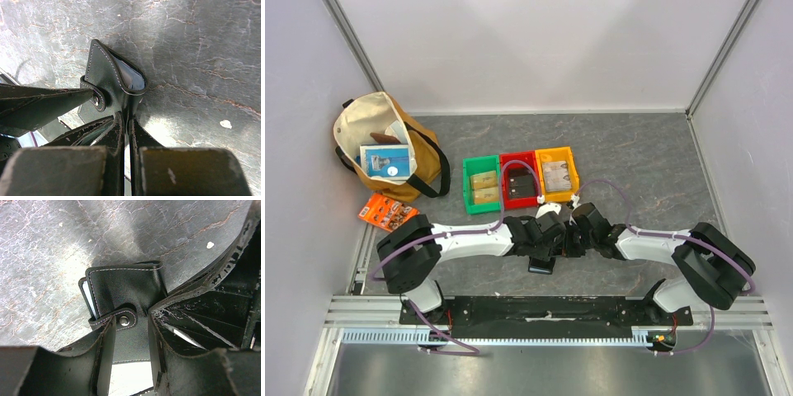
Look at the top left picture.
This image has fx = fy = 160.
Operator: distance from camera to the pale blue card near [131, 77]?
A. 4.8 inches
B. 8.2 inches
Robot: A
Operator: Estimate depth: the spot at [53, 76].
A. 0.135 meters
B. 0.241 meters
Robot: B
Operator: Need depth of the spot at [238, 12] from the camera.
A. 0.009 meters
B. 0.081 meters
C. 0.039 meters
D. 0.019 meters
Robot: B
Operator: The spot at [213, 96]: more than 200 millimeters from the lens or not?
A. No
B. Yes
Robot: A
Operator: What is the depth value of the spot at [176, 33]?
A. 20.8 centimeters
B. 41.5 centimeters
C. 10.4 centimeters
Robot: C
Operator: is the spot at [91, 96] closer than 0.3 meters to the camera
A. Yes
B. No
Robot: A
